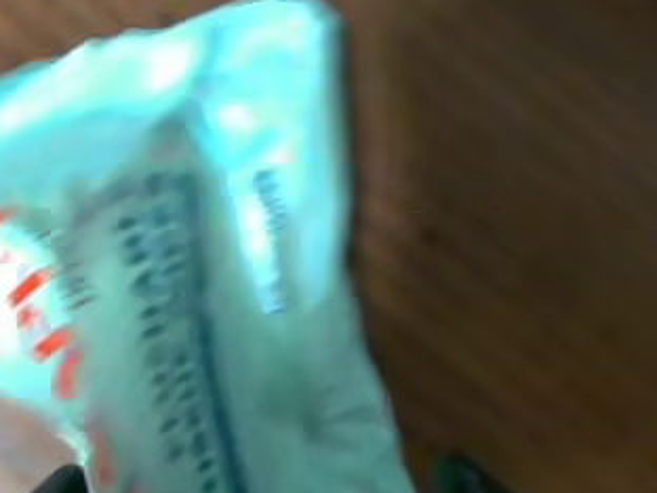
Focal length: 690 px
Q: Which one is more in the foreground, pixel (607, 430) or pixel (264, 327)?
A: Pixel (264, 327), it seems.
Q: Depth reading at the packet at (148, 293)?
A: The packet at (148, 293) sits about 9.2 centimeters away.
Q: How far is pixel (125, 148) away from the packet at (148, 293)?
A: About 2.5 centimeters.
Q: Quick one: depth of pixel (367, 441)?
A: Estimated at 11.5 centimeters.
Q: From where this photo was taken, how far away is pixel (350, 403)?
A: About 11.5 centimeters from the camera.
